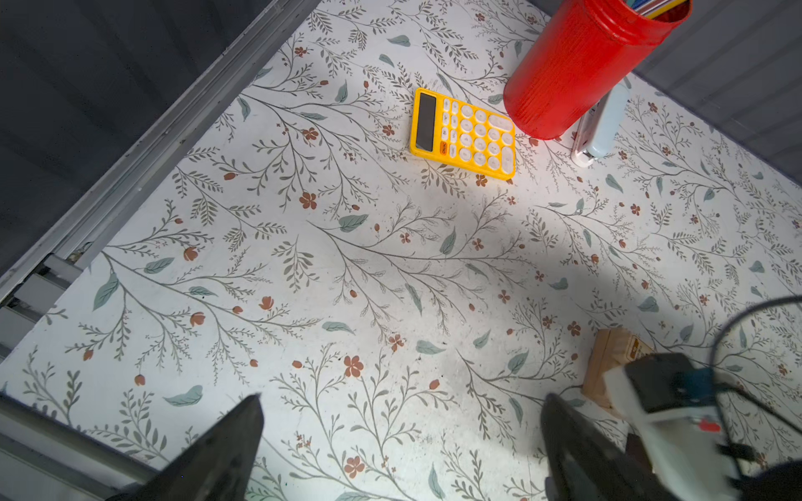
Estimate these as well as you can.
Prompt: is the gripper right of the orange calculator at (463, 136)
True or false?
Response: false

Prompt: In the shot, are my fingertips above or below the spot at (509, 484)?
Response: above

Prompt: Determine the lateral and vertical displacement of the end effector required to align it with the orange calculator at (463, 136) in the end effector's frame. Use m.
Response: right 0.081; up 0.050

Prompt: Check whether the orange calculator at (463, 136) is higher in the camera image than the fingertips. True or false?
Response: true

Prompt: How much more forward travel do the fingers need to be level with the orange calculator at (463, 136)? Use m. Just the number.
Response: 0.302

